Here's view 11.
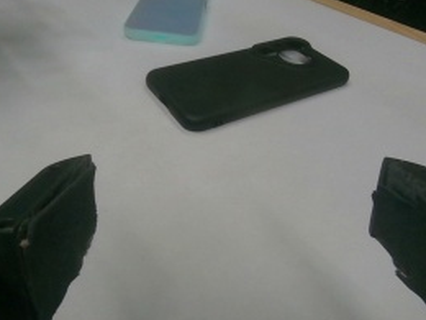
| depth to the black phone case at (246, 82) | 28 centimetres. |
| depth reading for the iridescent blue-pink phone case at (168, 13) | 37 centimetres. |
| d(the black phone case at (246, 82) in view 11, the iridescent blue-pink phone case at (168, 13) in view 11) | 15 centimetres. |
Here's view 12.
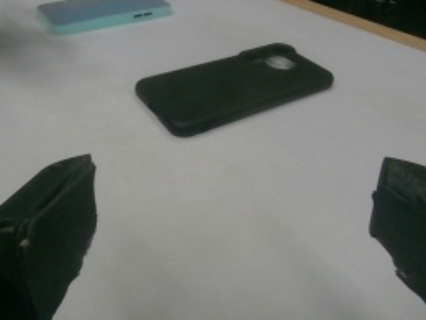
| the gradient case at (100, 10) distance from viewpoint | 40 centimetres. |
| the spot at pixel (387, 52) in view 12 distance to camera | 39 centimetres. |
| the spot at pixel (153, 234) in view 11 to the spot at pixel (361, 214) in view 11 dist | 12 centimetres. |
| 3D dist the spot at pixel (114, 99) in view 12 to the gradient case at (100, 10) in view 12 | 18 centimetres. |
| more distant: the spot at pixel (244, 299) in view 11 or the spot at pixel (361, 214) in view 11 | The spot at pixel (361, 214) in view 11. |
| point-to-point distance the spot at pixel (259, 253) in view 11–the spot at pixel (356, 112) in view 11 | 16 centimetres. |
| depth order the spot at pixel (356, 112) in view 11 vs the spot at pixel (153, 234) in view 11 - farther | The spot at pixel (356, 112) in view 11. |
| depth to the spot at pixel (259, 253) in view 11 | 18 centimetres. |
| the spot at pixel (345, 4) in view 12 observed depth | 143 centimetres. |
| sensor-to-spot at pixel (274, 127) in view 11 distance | 26 centimetres. |
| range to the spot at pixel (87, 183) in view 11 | 8 centimetres. |
